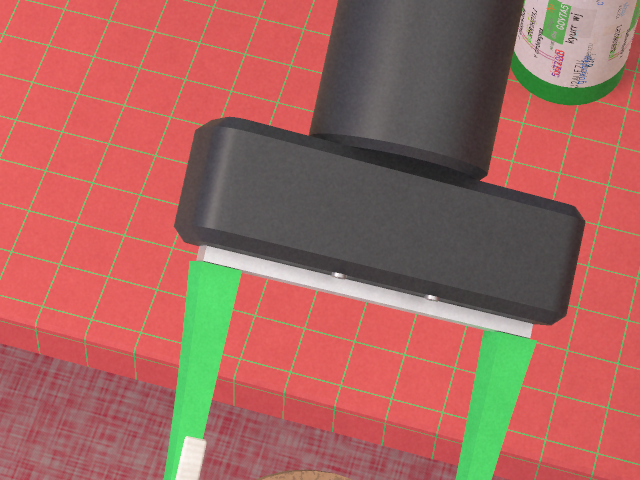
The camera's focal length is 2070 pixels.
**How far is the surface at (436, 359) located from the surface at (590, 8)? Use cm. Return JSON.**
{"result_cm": 17.9}

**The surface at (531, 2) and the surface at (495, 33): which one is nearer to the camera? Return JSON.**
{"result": "surface at (495, 33)"}

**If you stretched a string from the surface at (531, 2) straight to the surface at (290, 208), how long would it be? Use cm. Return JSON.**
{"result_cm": 35.3}

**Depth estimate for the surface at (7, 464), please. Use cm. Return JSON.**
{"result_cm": 181.2}

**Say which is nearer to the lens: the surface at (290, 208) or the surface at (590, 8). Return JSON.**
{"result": "surface at (290, 208)"}

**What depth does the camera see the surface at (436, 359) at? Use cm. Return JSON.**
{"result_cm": 95.2}

